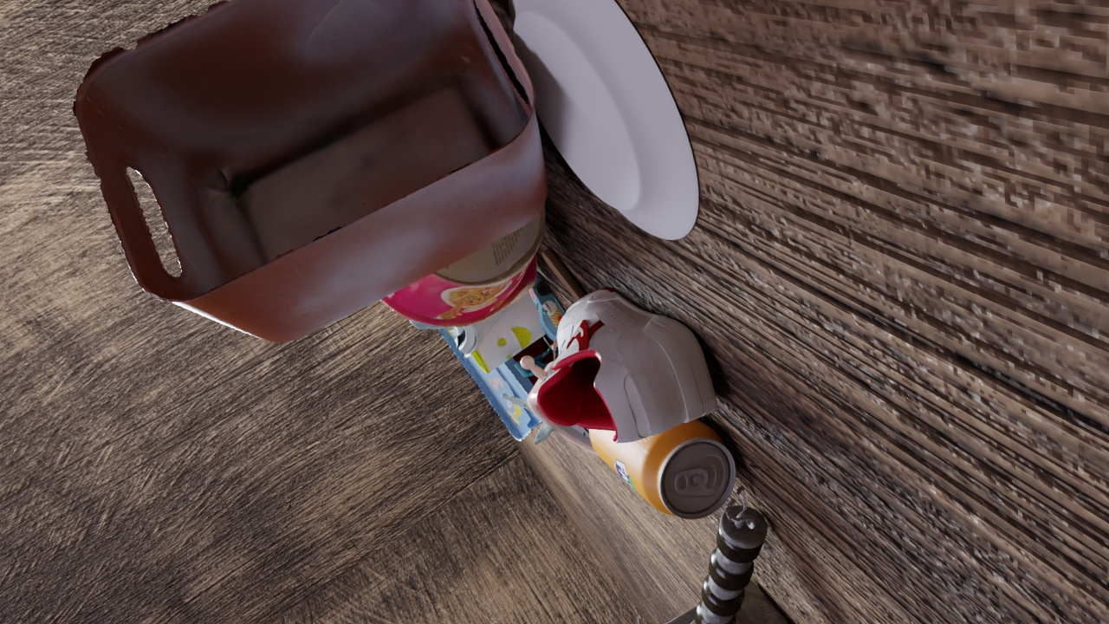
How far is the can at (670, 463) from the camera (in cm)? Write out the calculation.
Endpoints: (597, 454), (731, 454)
Real size ≈ 11.6 cm
Size in pixels = 731 − 597 = 134 px
Focal length ≈ 800 px
Distance from the camera = focal length × real size / size in pixels = 800 × 11.6 / 134 = 69.3 cm
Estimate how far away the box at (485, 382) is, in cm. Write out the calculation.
Endpoints: (447, 329), (524, 439)
Real size ≈ 18.6 cm
Size in pixels = √((524 − 447)² + (439 − 329)²) = 134 px
Distance from the camera = focal length × real size / size in pixels = 800 × 18.6 / 134 = 111.0 cm
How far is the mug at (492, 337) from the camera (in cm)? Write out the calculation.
Endpoints: (458, 350), (538, 308)
Real size ≈ 11.4 cm
Size in pixels = √((538 − 458)² + (350 − 308)²) = 90 px
Distance from the camera = focal length × real size / size in pixels = 800 × 11.4 / 90 = 101.3 cm
